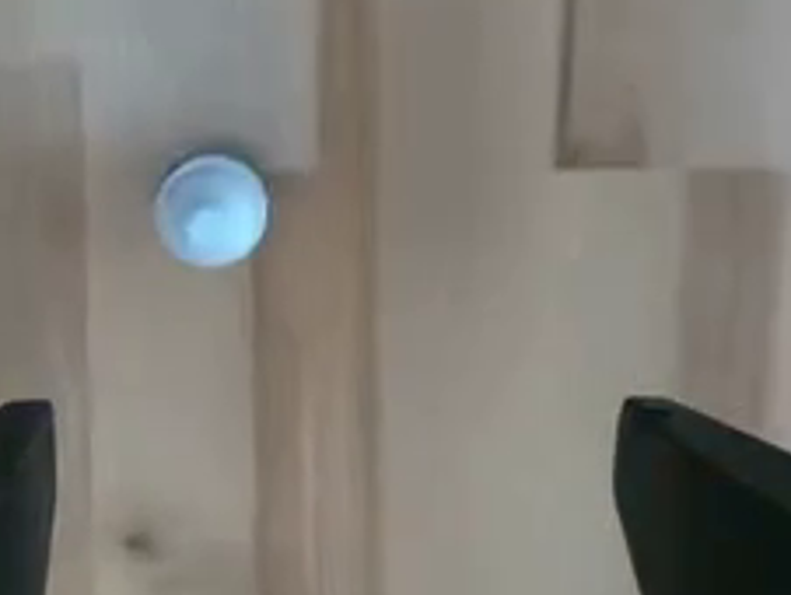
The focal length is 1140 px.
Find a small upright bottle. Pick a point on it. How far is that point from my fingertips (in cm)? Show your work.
Where the fingertips would meet: at (363, 459), depth: about 10.9 cm
Small upright bottle: at (211, 208), depth: about 17.1 cm
Forward = object depth - fingertip depth = 17.1 - 10.9 = 6.2 cm
Right of the fingertips: about -1.7 cm
Down from the fingertips: about -2.7 cm
Straight-line distance = sqrt(forward^2 + right^2 + down^2) = sqrt(6.2^2 + (-1.7)^2 + (-2.7)^2) = 7.0 cm
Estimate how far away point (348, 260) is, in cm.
21.5
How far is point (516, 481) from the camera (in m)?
0.22
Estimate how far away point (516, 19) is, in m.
0.21
